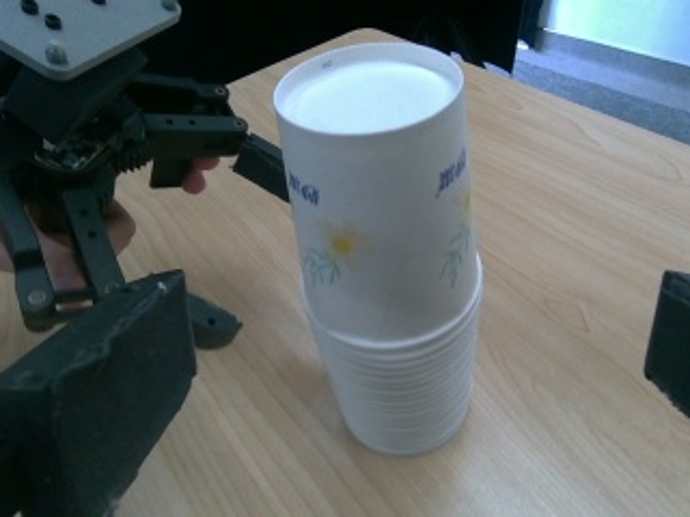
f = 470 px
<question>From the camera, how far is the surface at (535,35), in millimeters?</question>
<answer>approximately 1780 mm</answer>
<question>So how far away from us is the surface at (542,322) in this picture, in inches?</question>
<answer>approximately 10.9 in</answer>
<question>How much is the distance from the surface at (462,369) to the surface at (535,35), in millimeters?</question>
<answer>approximately 1964 mm</answer>
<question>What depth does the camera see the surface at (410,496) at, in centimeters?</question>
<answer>approximately 22.4 cm</answer>
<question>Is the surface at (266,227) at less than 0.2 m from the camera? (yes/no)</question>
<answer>no</answer>
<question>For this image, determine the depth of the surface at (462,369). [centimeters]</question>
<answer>approximately 19.3 cm</answer>
